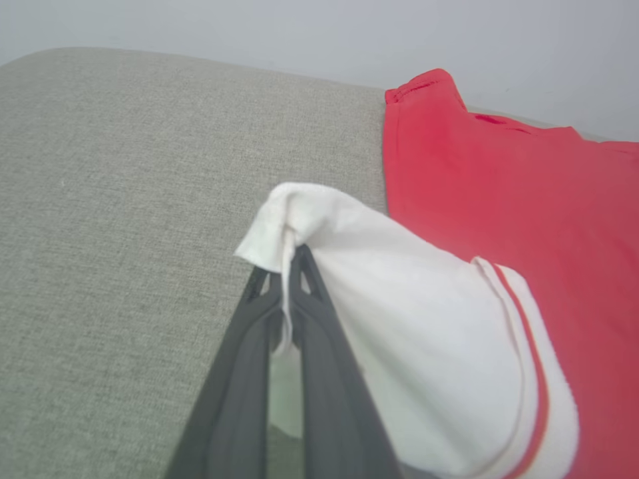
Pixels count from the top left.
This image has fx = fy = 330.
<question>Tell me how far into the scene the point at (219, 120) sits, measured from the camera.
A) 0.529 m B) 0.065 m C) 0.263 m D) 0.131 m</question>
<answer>C</answer>
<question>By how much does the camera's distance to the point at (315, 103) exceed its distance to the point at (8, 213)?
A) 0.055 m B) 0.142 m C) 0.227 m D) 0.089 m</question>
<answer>B</answer>
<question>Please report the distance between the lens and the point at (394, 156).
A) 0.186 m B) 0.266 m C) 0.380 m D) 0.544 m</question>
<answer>B</answer>
